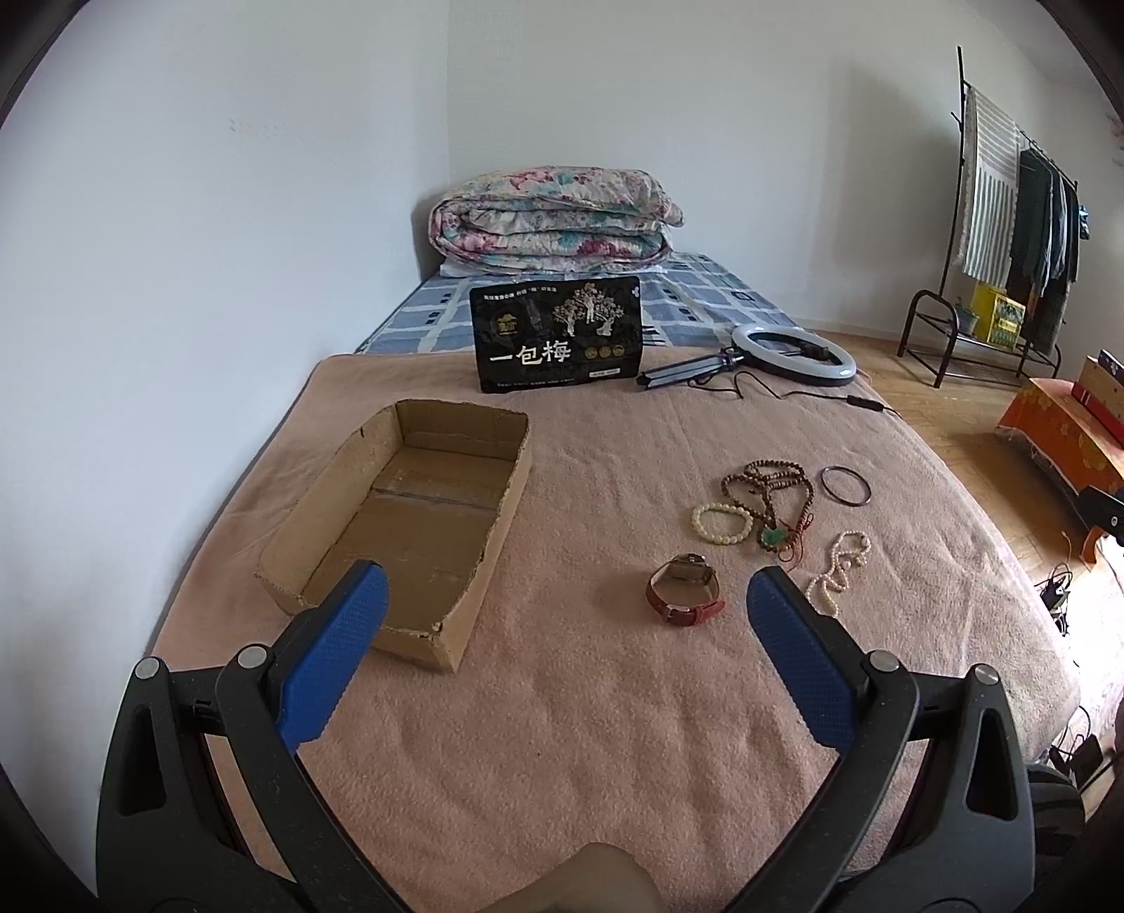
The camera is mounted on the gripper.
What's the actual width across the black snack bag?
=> 14.8 centimetres
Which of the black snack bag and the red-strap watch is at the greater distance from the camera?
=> The black snack bag
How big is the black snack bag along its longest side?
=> 23.5 centimetres
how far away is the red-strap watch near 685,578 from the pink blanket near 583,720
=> 14.9 centimetres
